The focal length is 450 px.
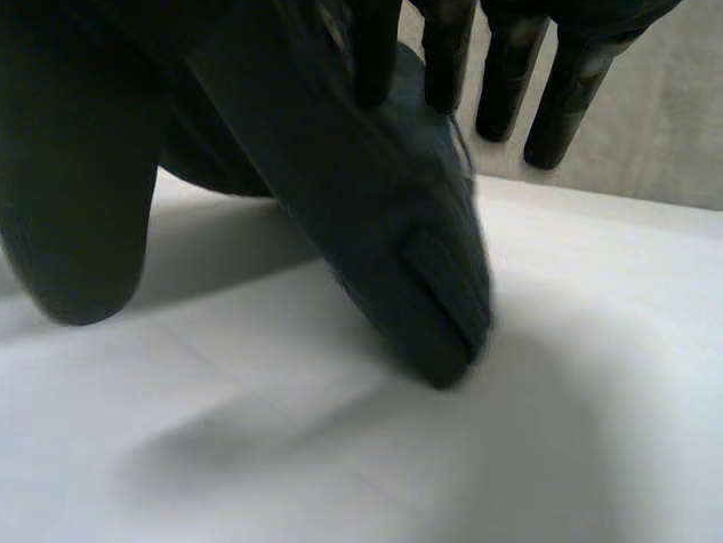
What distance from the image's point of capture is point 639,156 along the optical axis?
524mm

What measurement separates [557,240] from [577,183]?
0.216 metres

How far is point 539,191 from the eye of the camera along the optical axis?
1.798 feet

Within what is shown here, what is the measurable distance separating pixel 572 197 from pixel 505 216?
4.75 inches

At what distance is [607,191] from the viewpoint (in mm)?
555

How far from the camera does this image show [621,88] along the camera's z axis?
1.697 ft

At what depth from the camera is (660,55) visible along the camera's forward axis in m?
0.487

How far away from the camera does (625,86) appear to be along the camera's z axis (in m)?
0.515

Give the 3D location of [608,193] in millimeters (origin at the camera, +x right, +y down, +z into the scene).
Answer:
(304, -96, 554)

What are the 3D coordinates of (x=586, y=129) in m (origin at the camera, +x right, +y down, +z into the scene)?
(0.277, -0.175, 0.553)

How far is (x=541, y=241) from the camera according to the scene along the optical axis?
40.2 centimetres

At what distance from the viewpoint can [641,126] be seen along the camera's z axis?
1.690 feet

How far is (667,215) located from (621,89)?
0.533 ft

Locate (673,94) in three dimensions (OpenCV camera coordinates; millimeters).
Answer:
(340, -193, 488)

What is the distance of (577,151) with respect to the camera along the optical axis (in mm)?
566
